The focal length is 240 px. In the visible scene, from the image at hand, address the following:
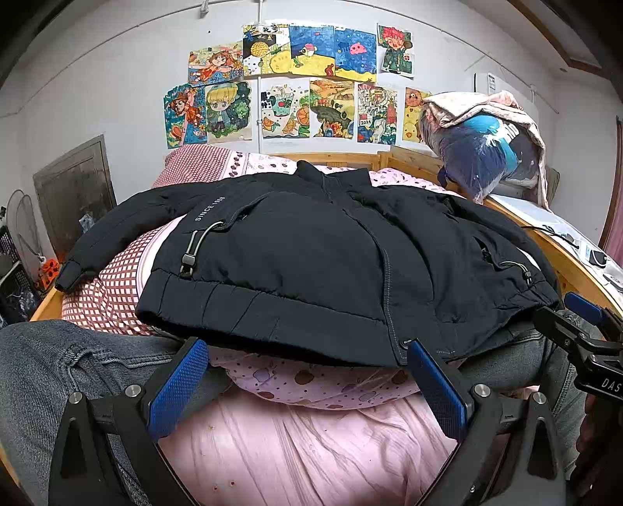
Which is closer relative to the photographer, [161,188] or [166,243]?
[166,243]

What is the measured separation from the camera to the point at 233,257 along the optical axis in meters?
0.179

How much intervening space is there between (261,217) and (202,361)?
0.458 ft

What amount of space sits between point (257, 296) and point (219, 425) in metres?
0.267

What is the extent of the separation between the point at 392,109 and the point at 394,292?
1437 mm

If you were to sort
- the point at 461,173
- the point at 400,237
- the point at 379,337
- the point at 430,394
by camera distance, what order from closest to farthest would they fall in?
1. the point at 430,394
2. the point at 379,337
3. the point at 400,237
4. the point at 461,173

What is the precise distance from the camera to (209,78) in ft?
2.929

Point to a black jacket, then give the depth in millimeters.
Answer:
(312, 249), 195 millimeters

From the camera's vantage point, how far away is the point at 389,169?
869mm

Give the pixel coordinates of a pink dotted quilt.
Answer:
(319,383)

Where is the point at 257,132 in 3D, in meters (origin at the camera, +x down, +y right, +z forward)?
(-0.754, -0.271, 1.134)

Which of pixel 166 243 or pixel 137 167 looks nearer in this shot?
pixel 166 243

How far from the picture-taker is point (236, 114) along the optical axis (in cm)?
105.2

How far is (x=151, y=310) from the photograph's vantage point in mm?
148

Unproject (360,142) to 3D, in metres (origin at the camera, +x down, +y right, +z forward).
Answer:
(-0.760, 0.311, 1.246)

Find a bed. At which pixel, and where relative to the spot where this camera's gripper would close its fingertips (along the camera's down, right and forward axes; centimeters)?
[304,440], offset (20.8, -0.5, 15.3)

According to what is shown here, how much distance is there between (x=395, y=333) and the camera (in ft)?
0.577

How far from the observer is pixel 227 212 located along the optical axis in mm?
213

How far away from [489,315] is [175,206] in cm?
44.7

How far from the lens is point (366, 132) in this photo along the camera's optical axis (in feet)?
3.982
